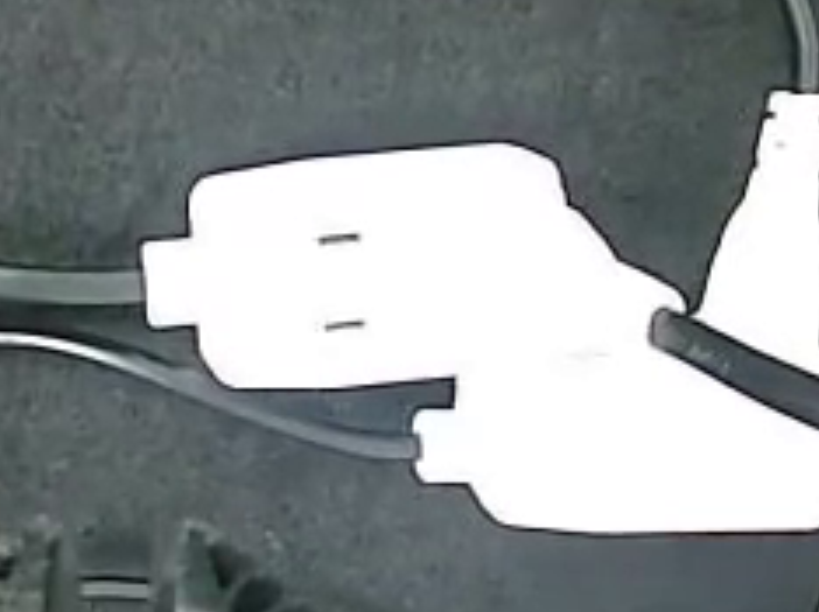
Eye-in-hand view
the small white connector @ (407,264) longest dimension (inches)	2.6
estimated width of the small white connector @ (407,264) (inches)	1.3
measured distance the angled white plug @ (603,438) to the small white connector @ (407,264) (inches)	1.5
